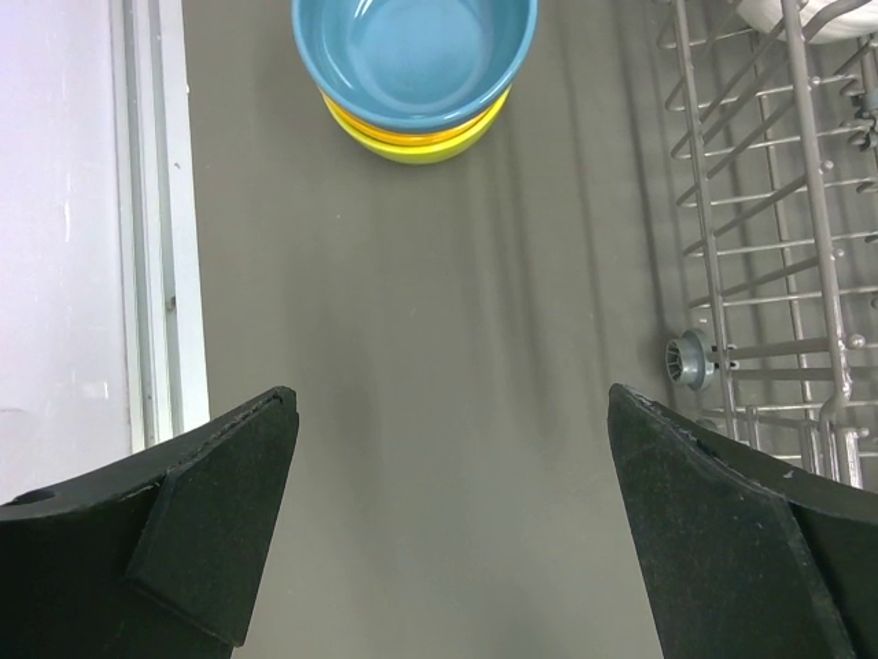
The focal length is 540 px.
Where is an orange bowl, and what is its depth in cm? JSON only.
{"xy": [391, 137], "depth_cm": 27.4}
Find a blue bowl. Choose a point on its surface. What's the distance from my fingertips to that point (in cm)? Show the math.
Where the fingertips would meet: at (449, 399), depth ≈ 14.9 cm
Blue bowl: at (409, 65), depth ≈ 28.7 cm
Ahead = object depth - fingertip depth = 28.7 - 14.9 = 13.8 cm
Right of the fingertips ≈ -2.1 cm
Down from the fingertips ≈ -16.2 cm
Distance = sqrt(ahead^2 + right^2 + down^2) = sqrt(13.8^2 + (-2.1)^2 + (-16.2)^2) = 21.4 cm
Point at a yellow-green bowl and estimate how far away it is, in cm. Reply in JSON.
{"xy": [441, 151], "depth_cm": 28.8}
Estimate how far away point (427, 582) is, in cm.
32.0
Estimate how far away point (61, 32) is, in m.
0.37
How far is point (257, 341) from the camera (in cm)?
34.4
